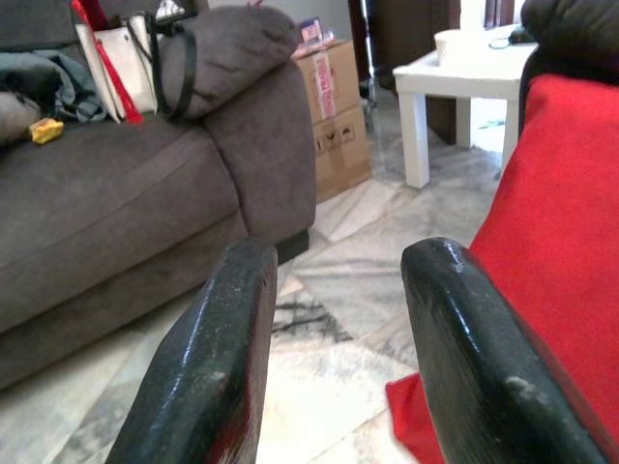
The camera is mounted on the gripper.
Q1. Say the depth of the spot at (451, 183). Use centimetres.
A1. 113.8 centimeters

Q2. For the spot at (162, 343) and the spot at (221, 151), whose distance to the camera is larger?
A2. the spot at (221, 151)

Q3. How far does the camera sit from the spot at (586, 302) (centimetres)?
A3. 37.3 centimeters

Q4. How much is the distance from the spot at (476, 187) to the spot at (219, 161) (centimetres)?
A4. 72.1 centimeters

Q5. What distance separates the spot at (476, 187) from the camera (centimetres)?
A5. 110.0 centimeters

Q6. In this picture, how far from the camera is the spot at (68, 97) (centimetres)?
A6. 82.7 centimeters

Q7. Please determine how far apart the spot at (162, 343) and the spot at (586, 302) are. Use centimetres.
A7. 42.5 centimeters

